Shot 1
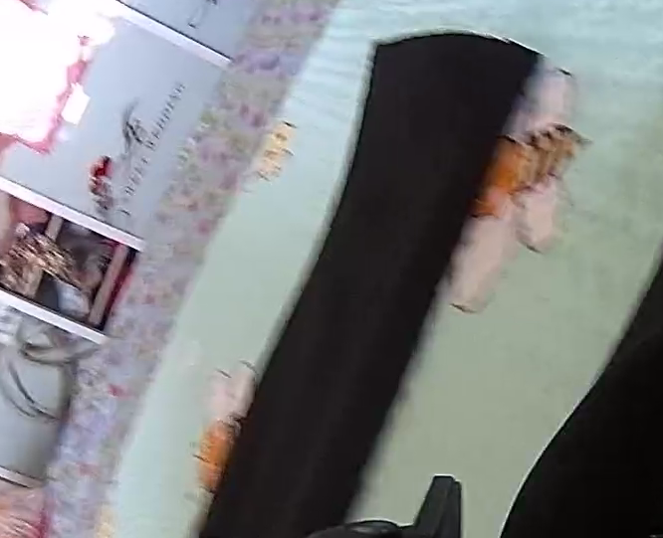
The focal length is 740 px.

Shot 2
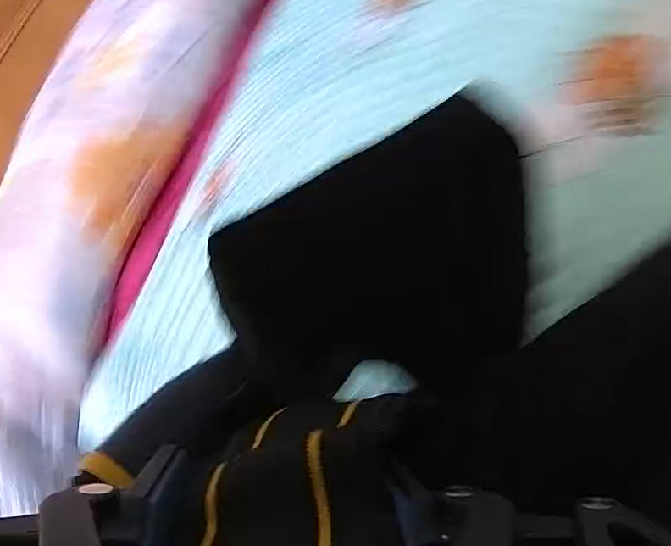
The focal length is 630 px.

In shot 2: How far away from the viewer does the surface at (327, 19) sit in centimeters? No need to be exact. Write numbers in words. Seventy-seven centimetres.
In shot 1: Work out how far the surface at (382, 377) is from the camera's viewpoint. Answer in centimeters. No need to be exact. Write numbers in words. Thirty-eight centimetres.
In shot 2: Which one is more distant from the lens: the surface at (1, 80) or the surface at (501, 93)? The surface at (1, 80).
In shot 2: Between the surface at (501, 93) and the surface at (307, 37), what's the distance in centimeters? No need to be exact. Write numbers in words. Forty-four centimetres.
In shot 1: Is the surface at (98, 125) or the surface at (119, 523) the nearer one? The surface at (119, 523).
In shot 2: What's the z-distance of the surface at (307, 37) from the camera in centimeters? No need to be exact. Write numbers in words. Seventy-eight centimetres.
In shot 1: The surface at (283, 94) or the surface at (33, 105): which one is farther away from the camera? The surface at (33, 105).
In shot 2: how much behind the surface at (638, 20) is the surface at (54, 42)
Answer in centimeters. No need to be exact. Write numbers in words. Eighty-three centimetres.
